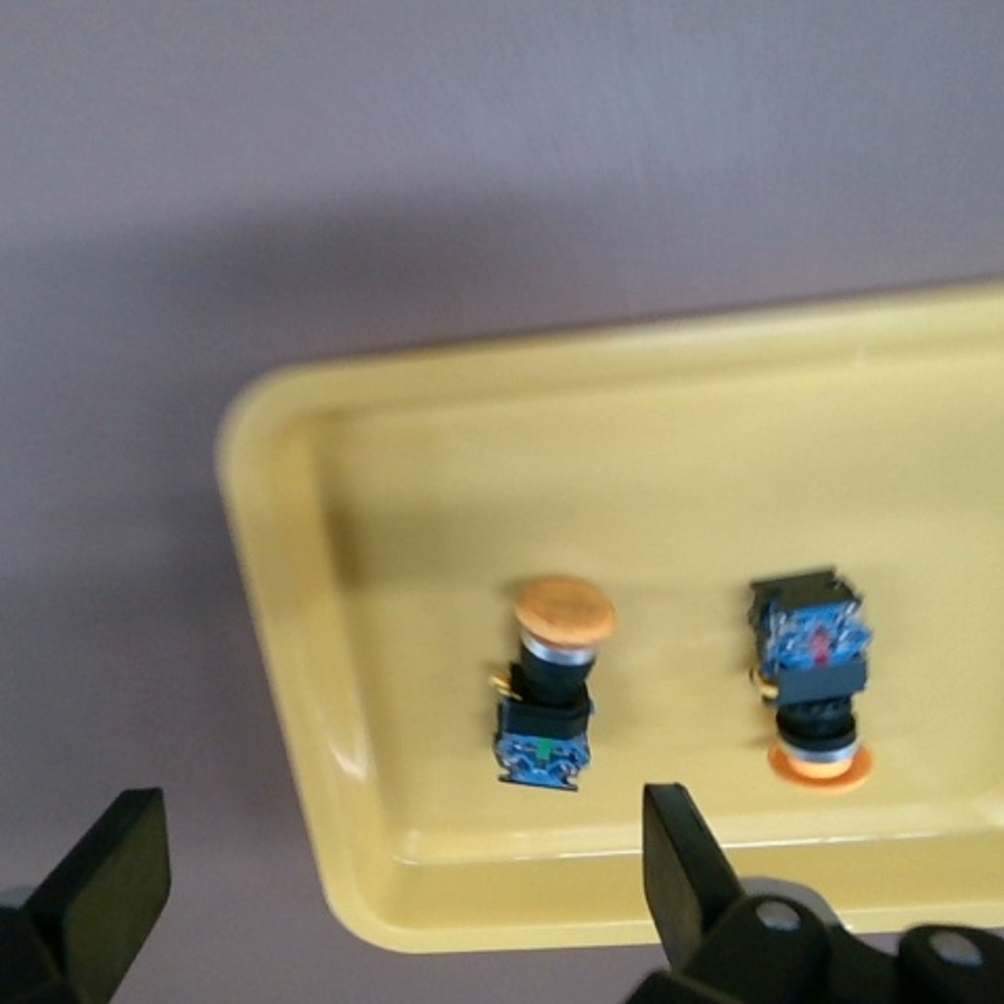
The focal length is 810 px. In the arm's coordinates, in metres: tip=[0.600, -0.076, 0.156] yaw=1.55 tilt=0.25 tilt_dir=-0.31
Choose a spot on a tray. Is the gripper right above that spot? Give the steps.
Tray: pixel (289, 628)
Where the gripper would land: (455, 518)
Error right in the picture ≈ -0.061 m
Error up in the picture ≈ -0.035 m
Picture right, in the arm's axes = (cos(yaw), sin(yaw)) = (cos(1.55), sin(1.55)) = (0.021, 1.000)
Picture up, in the arm's axes = (-sin(yaw), cos(yaw)) = (-1.000, 0.021)
Move = error right * picture right + error up * picture up = -0.061 * (0.021, 1.000) + (-0.035) * (-1.000, 0.021) = (0.034, -0.062) m
New position = tip + move = (0.600, -0.076) + (0.034, -0.062) = (0.634, -0.138) m
Length of the move = sqrt(0.034^2 + (-0.062)^2) = 0.071 m
Lined up (within 0.02 m)? 0.071 >= 0.02, so no
